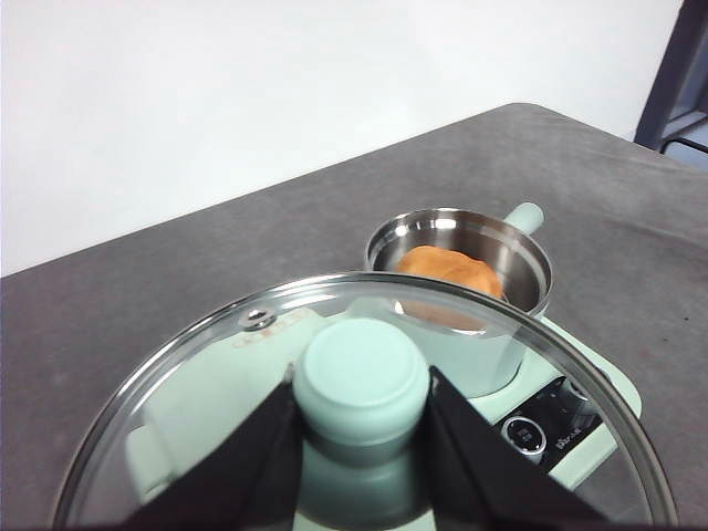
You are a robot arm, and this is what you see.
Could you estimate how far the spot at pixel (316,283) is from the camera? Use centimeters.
20.5 centimeters.
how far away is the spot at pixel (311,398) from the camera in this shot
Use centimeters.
10.5 centimeters.
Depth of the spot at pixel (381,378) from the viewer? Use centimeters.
10.6 centimeters.
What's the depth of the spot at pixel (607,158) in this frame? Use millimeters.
869 millimeters.
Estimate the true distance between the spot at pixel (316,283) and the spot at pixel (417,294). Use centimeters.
4.1 centimeters.
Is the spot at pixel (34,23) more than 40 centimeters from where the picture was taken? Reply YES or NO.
YES.
